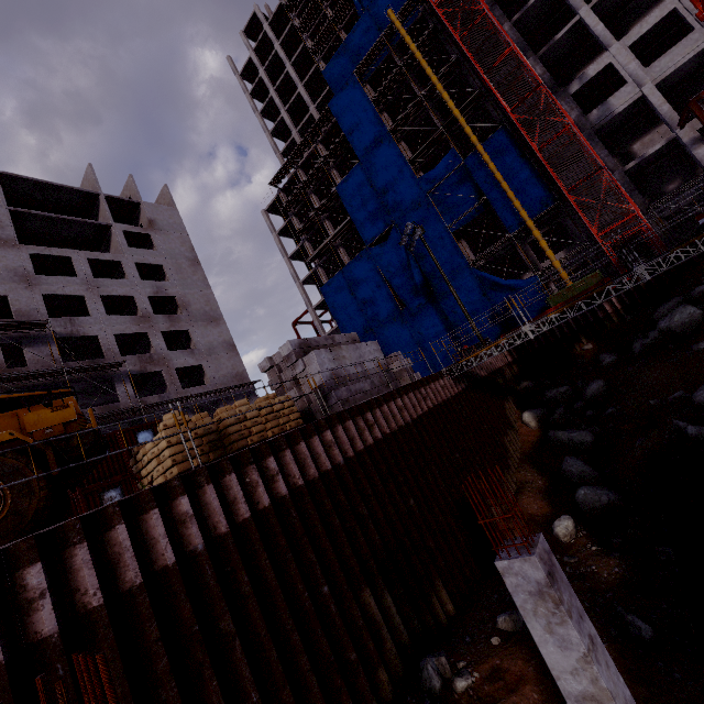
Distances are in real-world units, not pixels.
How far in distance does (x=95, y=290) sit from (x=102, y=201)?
11.7m

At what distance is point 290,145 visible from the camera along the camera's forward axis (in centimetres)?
5116

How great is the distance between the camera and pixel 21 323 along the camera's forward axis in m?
25.1

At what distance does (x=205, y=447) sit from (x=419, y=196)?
32.5 meters

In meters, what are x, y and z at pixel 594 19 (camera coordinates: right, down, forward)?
(18.12, -24.86, 26.30)

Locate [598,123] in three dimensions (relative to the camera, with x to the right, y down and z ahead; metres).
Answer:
(18.98, -17.54, 27.05)

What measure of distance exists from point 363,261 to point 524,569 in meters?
35.8

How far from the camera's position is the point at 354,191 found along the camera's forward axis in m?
38.0

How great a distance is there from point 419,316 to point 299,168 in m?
25.3

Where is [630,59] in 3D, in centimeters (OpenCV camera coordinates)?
(2011, -2107, 2539)

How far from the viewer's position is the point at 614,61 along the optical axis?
2603cm

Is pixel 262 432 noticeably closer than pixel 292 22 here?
Yes

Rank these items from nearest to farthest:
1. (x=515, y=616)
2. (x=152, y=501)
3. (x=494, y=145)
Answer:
(x=152, y=501) < (x=515, y=616) < (x=494, y=145)

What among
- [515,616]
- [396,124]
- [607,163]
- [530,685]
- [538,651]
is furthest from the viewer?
[396,124]

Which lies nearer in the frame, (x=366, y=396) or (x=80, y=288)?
(x=366, y=396)

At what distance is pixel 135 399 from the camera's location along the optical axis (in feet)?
96.0

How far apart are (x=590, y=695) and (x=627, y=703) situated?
56cm

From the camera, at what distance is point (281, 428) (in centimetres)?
970

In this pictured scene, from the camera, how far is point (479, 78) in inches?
1323

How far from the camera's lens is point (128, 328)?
31.7m

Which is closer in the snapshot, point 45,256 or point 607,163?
point 607,163

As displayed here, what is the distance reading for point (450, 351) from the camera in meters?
33.7

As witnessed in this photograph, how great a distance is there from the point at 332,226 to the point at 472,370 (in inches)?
1277
